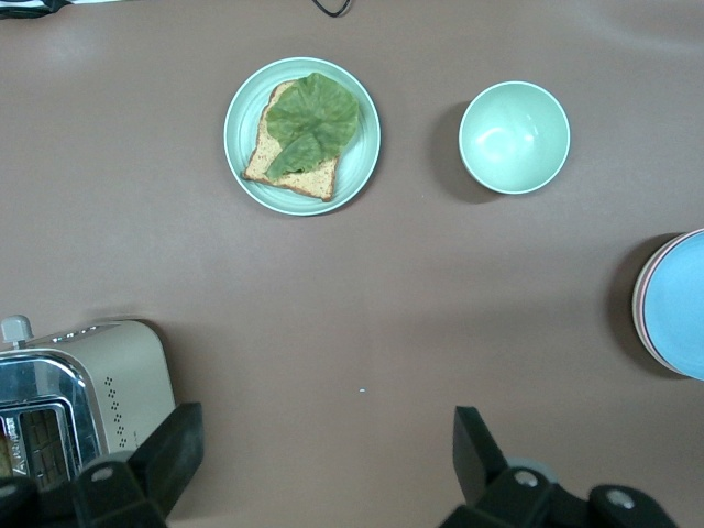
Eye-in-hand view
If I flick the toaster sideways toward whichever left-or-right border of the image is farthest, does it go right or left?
right
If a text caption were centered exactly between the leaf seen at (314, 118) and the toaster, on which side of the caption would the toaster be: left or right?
left
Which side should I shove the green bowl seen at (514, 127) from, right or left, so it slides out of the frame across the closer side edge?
left
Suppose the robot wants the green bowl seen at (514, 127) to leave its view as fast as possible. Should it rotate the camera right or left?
left
